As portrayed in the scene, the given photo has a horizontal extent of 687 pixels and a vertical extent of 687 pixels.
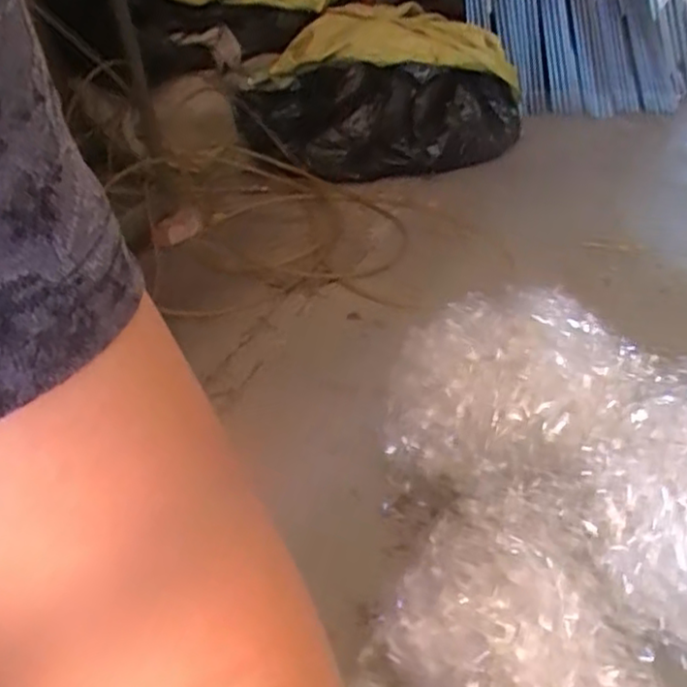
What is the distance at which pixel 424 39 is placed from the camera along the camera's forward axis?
1.579 m

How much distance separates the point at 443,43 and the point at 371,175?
35.5 centimetres

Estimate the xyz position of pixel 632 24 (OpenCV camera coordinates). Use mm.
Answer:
(787, -868, 1851)

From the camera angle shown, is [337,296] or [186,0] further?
[186,0]

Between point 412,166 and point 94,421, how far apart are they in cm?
160.5

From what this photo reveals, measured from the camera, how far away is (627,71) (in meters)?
2.047

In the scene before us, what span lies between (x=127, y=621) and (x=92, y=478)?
3.2cm

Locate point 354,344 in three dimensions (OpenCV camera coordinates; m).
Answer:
(0.019, 0.002, 1.191)

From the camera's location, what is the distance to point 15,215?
0.142 metres

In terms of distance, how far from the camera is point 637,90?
6.918ft

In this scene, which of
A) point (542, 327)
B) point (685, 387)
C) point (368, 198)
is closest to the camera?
point (685, 387)

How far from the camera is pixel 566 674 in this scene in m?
0.549

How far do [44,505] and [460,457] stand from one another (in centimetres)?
68.9

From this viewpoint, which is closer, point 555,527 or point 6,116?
point 6,116

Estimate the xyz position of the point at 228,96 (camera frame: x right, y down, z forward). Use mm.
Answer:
(-305, -654, 1835)

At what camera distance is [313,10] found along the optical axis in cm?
185.3

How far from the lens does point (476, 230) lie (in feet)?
5.062

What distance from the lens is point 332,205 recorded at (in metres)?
1.662

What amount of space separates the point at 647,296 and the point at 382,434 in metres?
0.672

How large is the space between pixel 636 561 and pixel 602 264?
2.739 feet

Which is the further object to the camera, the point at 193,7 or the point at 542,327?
the point at 193,7

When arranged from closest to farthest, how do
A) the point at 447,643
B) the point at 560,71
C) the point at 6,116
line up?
the point at 6,116 < the point at 447,643 < the point at 560,71

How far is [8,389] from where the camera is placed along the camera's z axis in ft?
0.460
